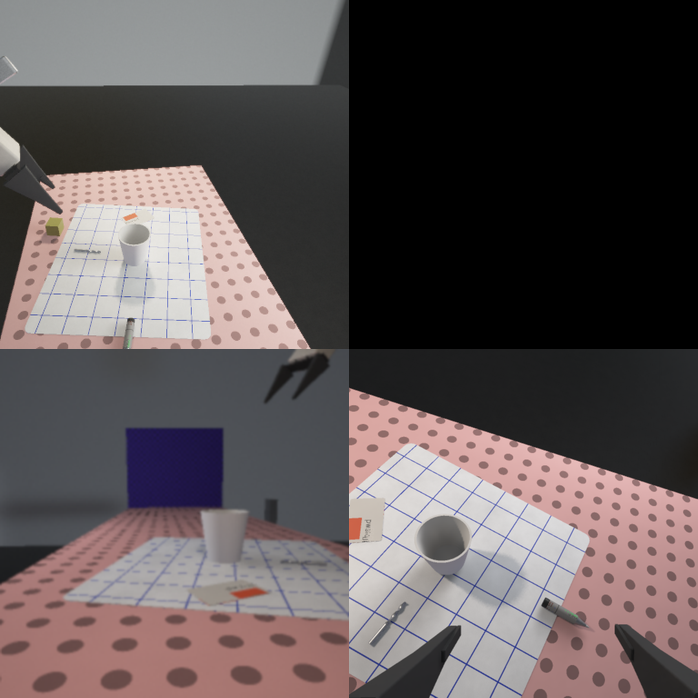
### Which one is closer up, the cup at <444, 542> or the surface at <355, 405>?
The cup at <444, 542>

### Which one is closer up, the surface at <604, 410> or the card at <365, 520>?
The card at <365, 520>

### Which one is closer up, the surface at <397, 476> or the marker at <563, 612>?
The marker at <563, 612>

